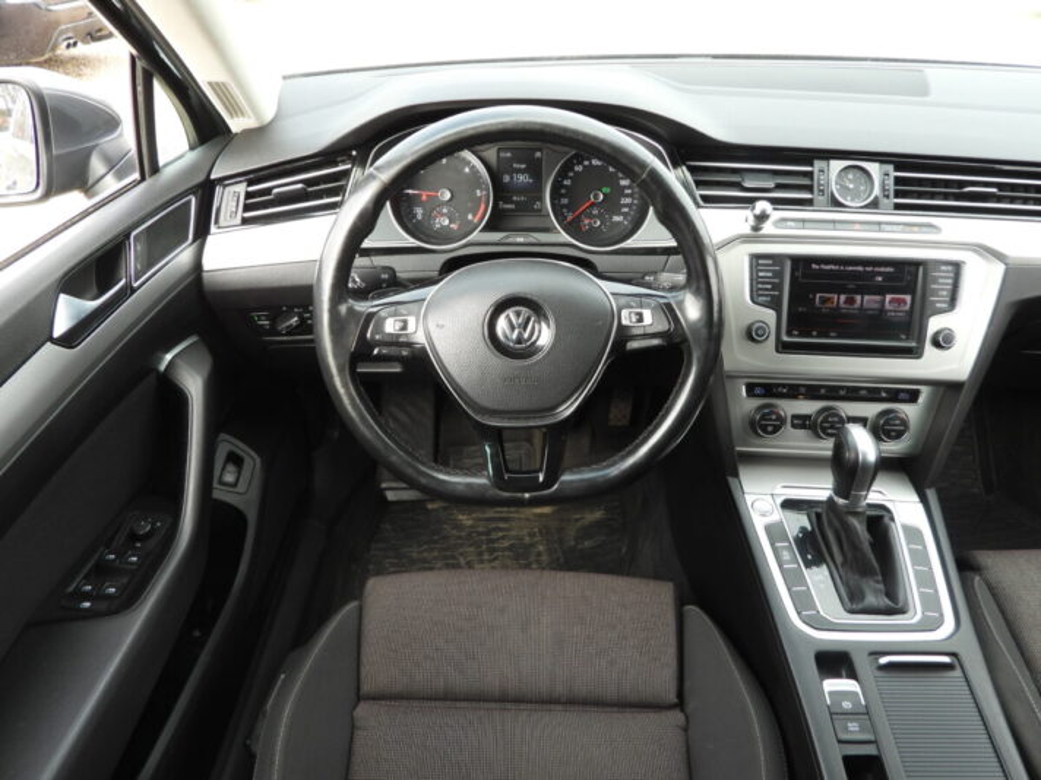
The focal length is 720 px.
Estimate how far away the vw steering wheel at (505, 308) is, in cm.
68.2
